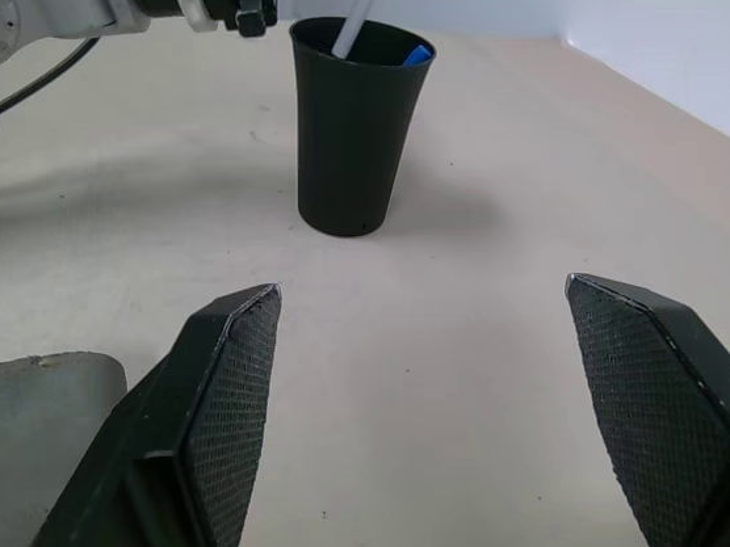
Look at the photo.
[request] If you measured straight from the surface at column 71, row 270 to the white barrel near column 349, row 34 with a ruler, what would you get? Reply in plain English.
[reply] Straight-line distance, the surface at column 71, row 270 to the white barrel near column 349, row 34: 7.3 in.
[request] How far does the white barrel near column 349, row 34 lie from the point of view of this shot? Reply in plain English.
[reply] Relative to the camera, the white barrel near column 349, row 34 sits at a depth of 10.5 in.
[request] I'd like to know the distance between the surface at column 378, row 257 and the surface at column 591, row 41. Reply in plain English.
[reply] The Euclidean distance from the surface at column 378, row 257 to the surface at column 591, row 41 measures 24.0 in.
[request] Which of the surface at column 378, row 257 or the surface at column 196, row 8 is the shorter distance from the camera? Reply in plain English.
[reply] Between the surface at column 378, row 257 and the surface at column 196, row 8, the lens is nearest to the surface at column 196, row 8.
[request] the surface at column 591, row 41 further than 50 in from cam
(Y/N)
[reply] N
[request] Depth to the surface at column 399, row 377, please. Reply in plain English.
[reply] The surface at column 399, row 377 is at a depth of 9.1 in.
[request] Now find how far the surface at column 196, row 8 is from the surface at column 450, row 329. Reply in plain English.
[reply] Straight-line distance, the surface at column 450, row 329 to the surface at column 196, row 8: 7.6 in.
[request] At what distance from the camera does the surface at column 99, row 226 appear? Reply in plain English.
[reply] Judging by eye, the surface at column 99, row 226 is 11.3 in from the camera.
